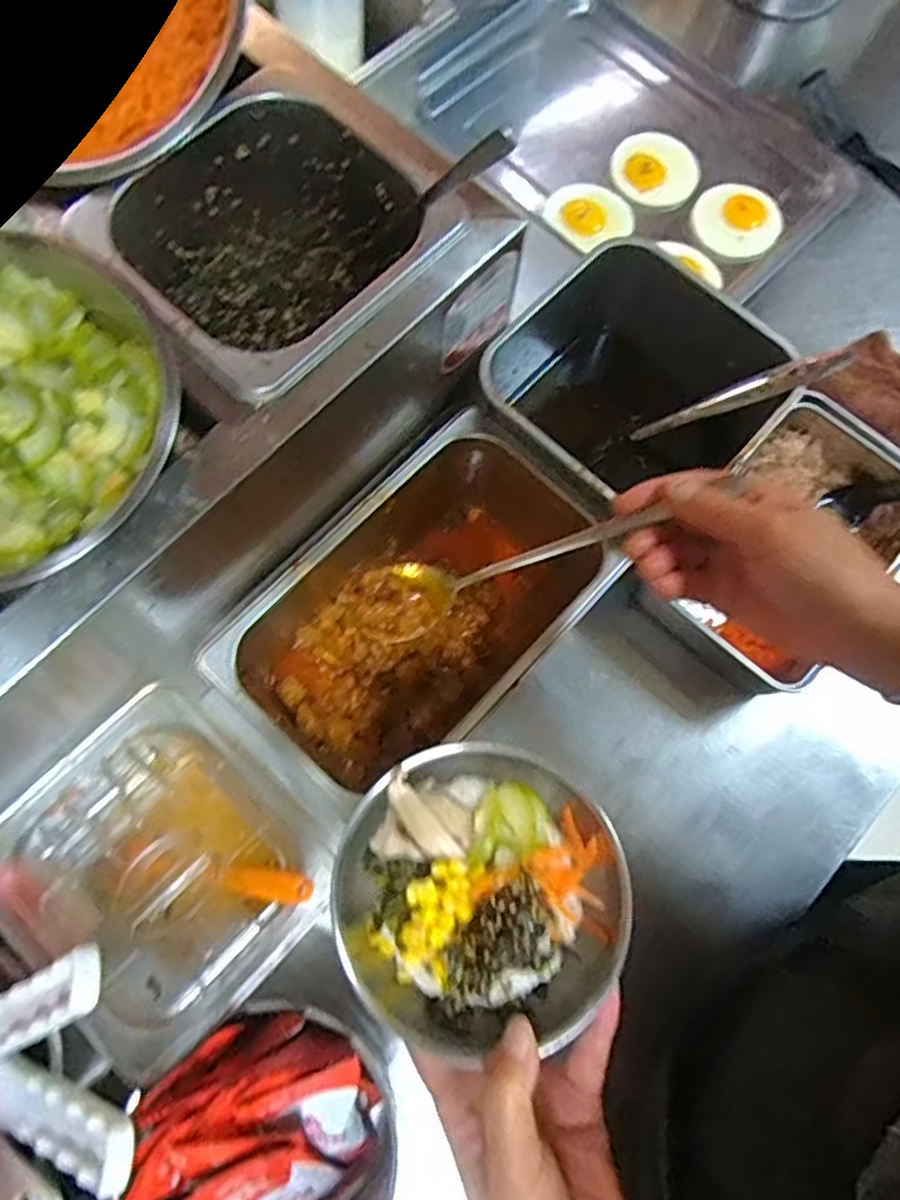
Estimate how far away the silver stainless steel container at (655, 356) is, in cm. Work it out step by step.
Edges: (548, 294), (726, 467)
True size ≈ 18.7 cm
Size in the image = √((726 - 548)² + (467 - 294)²) = 248 px
Focal length ≈ 730 px
Depth = focal length × true size / size in the image = 730 × 18.7 / 248 = 55.0 cm
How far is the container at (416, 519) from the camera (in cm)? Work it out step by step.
Edges: (275, 751), (555, 481)
True size ≈ 27.9 cm
Size in the image = √((555 - 275)² + (751 - 481)²) = 389 px
Depth = focal length × true size / size in the image = 730 × 27.9 / 389 = 52.4 cm
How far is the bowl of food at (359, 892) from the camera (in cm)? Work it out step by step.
Edges: (476, 742), (476, 1062)
True size ≈ 15.6 cm
Size in the image = 1062 - 742 = 320 px
Depth = focal length × true size / size in the image = 730 × 15.6 / 320 = 35.6 cm
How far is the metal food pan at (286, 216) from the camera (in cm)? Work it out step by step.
Edges: (356, 130), (163, 324)
True size ≈ 16.5 cm
Size in the image = √((356 - 163)² + (324 - 130)²) = 274 px
Depth = focal length × true size / size in the image = 730 × 16.5 / 274 = 44.0 cm
